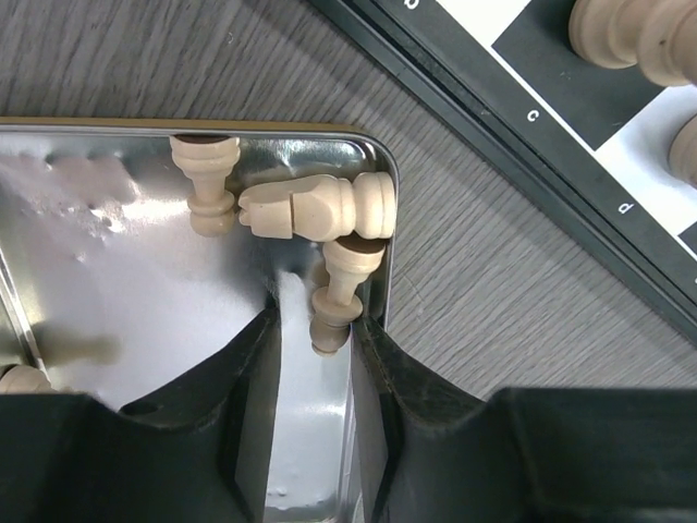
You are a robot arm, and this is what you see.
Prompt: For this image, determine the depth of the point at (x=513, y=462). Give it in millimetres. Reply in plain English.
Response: I'd say 32 millimeters.

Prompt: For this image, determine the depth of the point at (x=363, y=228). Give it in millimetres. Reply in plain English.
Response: I'd say 118 millimeters.

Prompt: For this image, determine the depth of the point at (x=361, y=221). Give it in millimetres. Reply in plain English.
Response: I'd say 117 millimeters.

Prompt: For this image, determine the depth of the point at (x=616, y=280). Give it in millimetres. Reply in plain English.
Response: I'd say 155 millimeters.

